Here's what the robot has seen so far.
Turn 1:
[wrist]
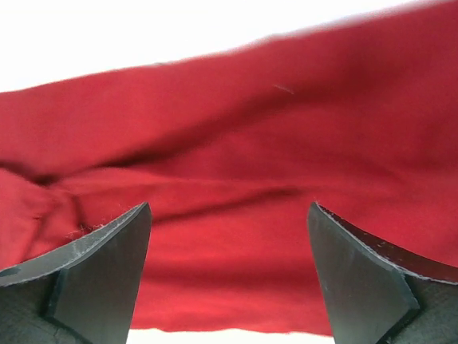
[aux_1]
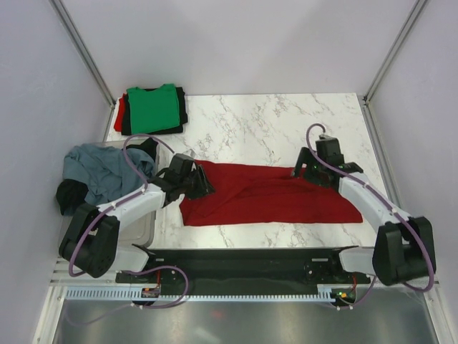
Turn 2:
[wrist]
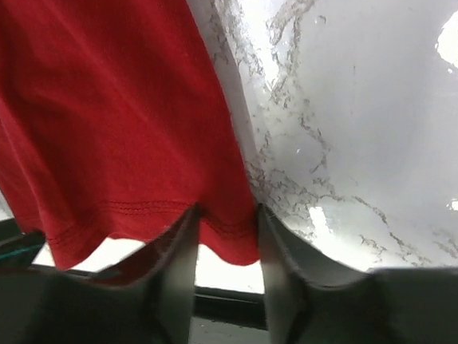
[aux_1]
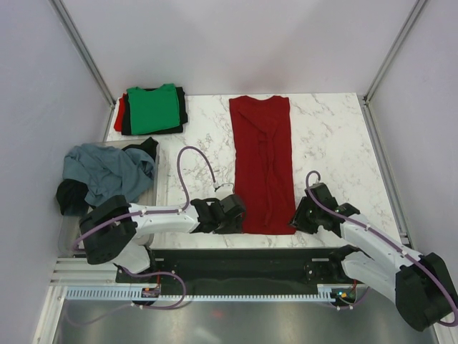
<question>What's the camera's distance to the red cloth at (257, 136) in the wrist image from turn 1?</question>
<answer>0.210 m.</answer>
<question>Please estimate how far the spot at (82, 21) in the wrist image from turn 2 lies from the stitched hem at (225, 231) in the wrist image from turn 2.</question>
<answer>0.108 m.</answer>
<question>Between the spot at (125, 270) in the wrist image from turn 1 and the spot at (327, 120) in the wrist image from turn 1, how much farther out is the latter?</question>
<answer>0.079 m.</answer>
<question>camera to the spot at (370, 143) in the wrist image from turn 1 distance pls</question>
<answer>0.190 m.</answer>
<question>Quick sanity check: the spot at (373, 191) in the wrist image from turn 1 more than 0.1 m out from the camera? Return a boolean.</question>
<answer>True</answer>
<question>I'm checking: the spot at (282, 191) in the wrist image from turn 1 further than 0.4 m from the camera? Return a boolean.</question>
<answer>False</answer>
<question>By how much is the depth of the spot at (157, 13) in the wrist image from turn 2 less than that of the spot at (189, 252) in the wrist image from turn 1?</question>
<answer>0.134 m.</answer>
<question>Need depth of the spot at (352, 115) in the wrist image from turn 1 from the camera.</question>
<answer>0.189 m.</answer>
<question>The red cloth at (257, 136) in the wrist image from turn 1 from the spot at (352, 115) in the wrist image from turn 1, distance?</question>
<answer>0.060 m.</answer>
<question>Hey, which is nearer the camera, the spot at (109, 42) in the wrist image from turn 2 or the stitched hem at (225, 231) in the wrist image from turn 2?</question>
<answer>The spot at (109, 42) in the wrist image from turn 2.</answer>
